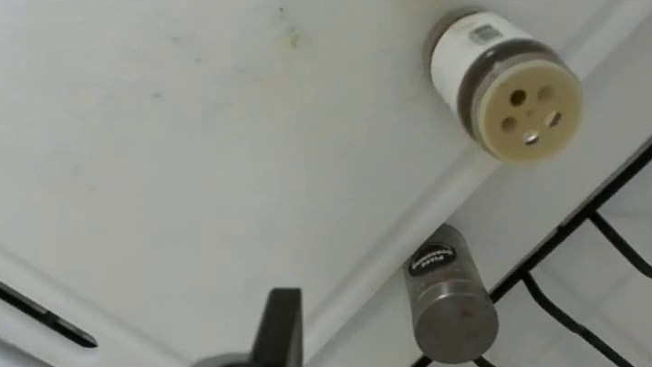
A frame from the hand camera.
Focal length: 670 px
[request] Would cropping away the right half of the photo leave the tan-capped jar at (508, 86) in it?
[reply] No.
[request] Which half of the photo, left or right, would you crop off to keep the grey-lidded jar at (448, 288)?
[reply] Left.
